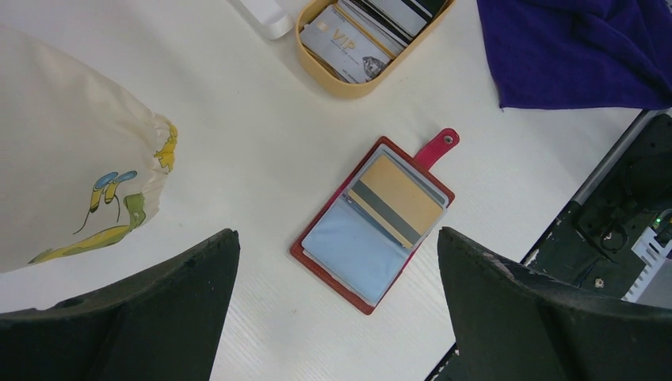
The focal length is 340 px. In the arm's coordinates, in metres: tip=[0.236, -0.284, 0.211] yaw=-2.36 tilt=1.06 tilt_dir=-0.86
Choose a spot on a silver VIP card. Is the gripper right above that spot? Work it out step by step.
Silver VIP card: pixel (339, 44)
Spot straight below the gripper: (313, 244)
Error right in the picture ≈ 0.023 m
Error up in the picture ≈ 0.202 m
Picture right, in the arm's axes = (cos(yaw), sin(yaw)) = (cos(-2.36), sin(-2.36)) = (-0.710, -0.704)
Picture up, in the arm's axes = (-sin(yaw), cos(yaw)) = (0.704, -0.710)
Move = error right × picture right + error up × picture up = 0.023 × (-0.710, -0.704) + 0.202 × (0.704, -0.710) = (0.126, -0.160) m
Goal = tip + move = (0.236, -0.284) + (0.126, -0.160) = (0.362, -0.444) m
Length of the move = √(0.126² + (-0.160)²) = 0.204 m
Lined up (within 0.02 m)? 0.204 ≥ 0.02, so no
